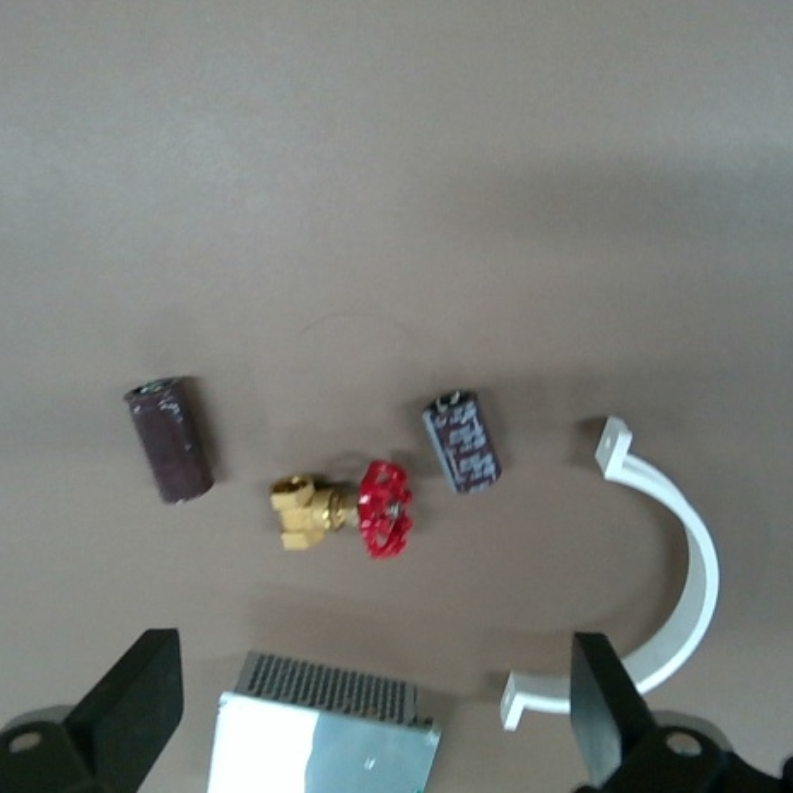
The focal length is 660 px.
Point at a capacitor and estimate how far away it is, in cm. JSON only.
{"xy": [452, 417], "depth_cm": 32.9}
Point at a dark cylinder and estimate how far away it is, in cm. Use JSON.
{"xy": [163, 419], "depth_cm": 33.8}
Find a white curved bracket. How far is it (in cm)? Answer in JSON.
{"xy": [542, 693], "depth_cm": 39.8}
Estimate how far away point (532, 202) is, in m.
0.321
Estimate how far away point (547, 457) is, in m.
0.366
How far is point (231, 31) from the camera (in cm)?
29.9
